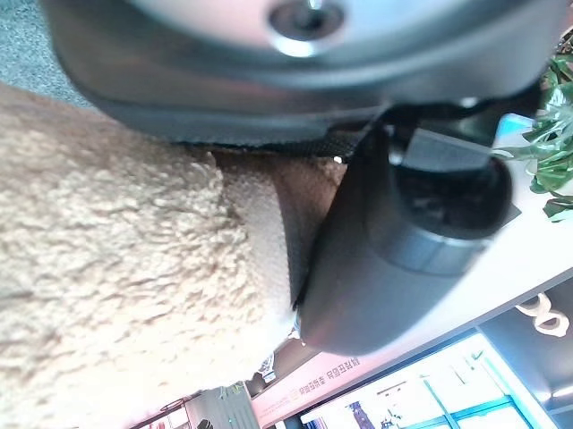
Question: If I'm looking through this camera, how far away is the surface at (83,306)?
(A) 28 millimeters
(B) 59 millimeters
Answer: B

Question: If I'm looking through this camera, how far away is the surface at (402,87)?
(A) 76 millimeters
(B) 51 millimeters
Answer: B

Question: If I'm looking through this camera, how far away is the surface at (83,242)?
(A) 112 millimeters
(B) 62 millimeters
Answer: B

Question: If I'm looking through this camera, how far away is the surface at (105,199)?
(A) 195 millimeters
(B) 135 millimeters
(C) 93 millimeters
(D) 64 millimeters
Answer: D

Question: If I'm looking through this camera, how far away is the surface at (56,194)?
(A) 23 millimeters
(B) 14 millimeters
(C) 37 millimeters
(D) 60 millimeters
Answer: D

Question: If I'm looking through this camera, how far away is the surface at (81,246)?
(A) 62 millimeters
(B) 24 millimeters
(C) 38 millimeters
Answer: A

